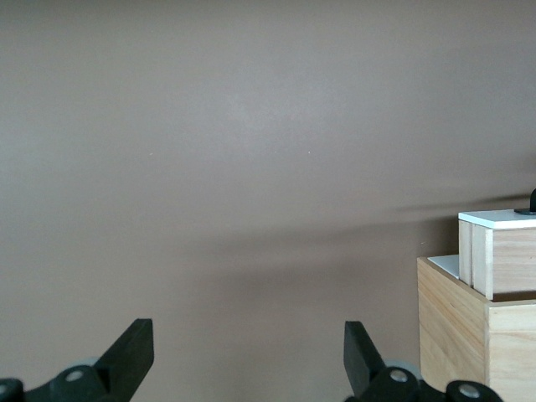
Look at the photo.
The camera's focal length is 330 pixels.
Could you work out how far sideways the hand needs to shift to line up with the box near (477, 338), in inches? right 11 inches
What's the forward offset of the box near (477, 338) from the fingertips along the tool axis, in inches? about 9 inches
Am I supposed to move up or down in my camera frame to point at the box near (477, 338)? down
